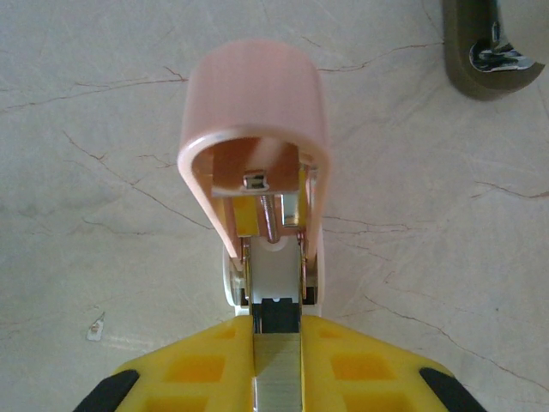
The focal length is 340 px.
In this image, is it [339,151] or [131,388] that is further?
[339,151]

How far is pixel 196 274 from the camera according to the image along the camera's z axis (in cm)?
11.6

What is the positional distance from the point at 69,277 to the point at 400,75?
13.3 cm

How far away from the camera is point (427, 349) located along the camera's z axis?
0.369 ft

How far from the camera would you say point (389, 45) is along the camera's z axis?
0.109 metres

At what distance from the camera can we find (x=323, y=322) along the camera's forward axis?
84mm

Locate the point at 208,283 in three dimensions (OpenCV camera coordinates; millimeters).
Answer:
(-21, 26, 116)

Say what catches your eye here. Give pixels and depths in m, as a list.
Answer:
- staples (277, 378): 0.095 m

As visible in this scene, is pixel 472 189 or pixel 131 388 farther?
pixel 472 189

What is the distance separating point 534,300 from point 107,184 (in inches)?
5.85

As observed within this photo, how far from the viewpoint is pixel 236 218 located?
0.078 meters

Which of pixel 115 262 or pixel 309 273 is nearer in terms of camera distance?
pixel 309 273

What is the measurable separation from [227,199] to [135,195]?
0.059 metres

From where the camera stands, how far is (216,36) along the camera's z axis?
4.41 inches

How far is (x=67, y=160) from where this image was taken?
4.59 inches

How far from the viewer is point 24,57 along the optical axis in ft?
0.380

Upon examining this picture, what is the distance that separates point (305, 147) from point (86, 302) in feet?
0.354

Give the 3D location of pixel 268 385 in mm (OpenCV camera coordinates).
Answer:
(-1, 51, 96)
